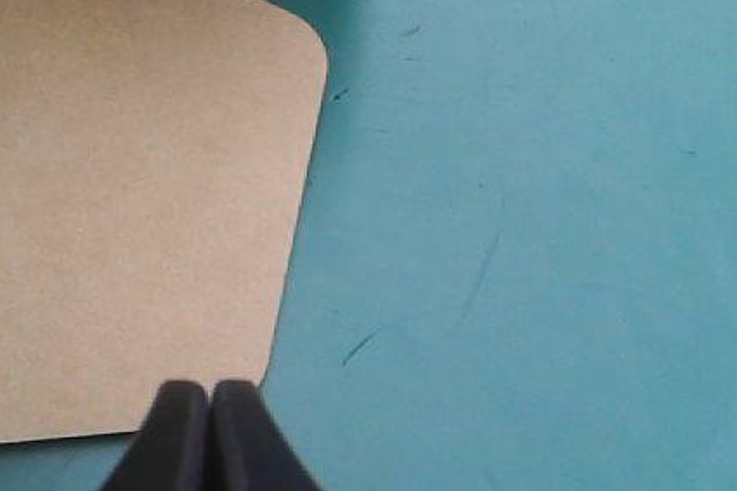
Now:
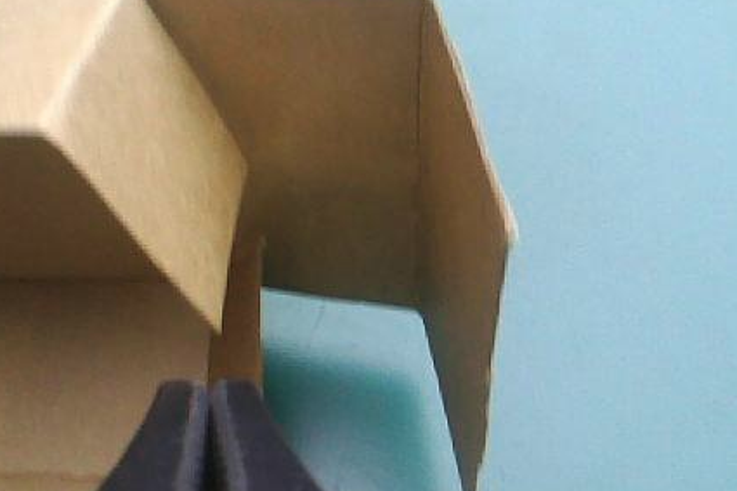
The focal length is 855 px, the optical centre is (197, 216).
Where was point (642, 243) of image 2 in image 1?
out of view
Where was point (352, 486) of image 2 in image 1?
out of view
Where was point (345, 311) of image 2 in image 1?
out of view
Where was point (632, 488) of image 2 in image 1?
out of view
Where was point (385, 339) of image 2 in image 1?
out of view
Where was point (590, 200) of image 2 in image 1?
out of view
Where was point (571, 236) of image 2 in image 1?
out of view
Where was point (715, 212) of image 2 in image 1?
out of view
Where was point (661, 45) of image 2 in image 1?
out of view
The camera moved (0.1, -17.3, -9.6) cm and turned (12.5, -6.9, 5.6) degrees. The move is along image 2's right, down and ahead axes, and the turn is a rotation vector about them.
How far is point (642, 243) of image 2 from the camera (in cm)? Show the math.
Same point in image 1: out of view, so can't triangulate
Depth by eye ≈ 45.2 cm
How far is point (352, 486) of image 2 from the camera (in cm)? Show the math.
Same point in image 1: out of view, so can't triangulate
Depth by eye ≈ 40.0 cm
